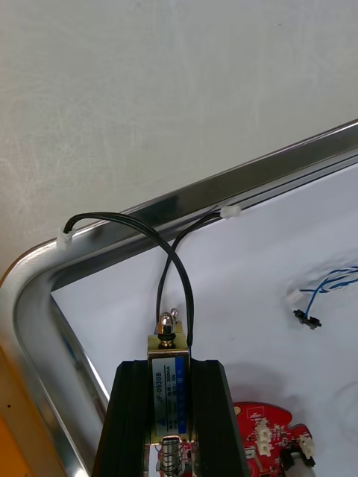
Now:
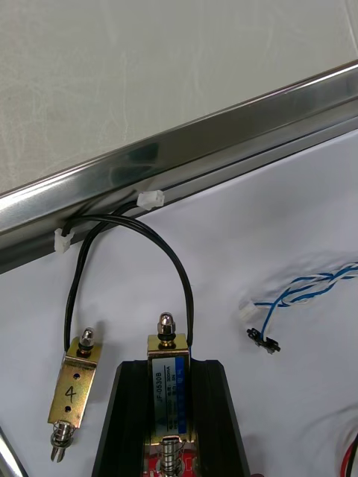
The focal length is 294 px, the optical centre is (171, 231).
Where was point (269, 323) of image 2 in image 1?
[312, 305]
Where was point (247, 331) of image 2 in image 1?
[294, 311]
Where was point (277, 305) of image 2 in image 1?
[319, 291]
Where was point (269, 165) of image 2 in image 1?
[312, 181]
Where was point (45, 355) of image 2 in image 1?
[138, 330]
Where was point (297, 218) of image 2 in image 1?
[334, 222]
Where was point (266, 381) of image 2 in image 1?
[308, 352]
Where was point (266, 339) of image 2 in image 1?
[310, 318]
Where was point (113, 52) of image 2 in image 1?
[192, 96]
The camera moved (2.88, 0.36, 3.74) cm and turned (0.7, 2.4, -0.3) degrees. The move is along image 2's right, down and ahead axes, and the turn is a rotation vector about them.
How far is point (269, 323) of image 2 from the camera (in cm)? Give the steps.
Match in image 1: (312, 305)
Lens distortion: small
Corrected for the turn = (312, 305) rotated by (-0.7, -2.4, 0.3) degrees = (297, 308)
Disparity in x = 297 - 269 = 28 px
Pixels from centre = 297 - 171 = 126 px
Depth = (focal length · move right - pixels from centre · move ahead) / disparity = (294 · 2.88 - 126 · 3.74) / 28 = (846.72 - 471.24) / 28 = 375.48 / 28 = 13.4 cm
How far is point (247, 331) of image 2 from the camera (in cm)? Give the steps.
Match in image 1: (294, 311)
Lens distortion: small
Corrected for the turn = (294, 311) rotated by (-0.7, -2.4, 0.3) degrees = (280, 314)
Disparity in x = 280 - 247 = 33 px
Pixels from centre = 280 - 171 = 109 px
Depth = (focal length · move right - pixels from centre · move ahead) / disparity = (294 · 2.88 - 109 · 3.74) / 33 = (846.72 - 407.66) / 33 = 439.06 / 33 = 13.3 cm
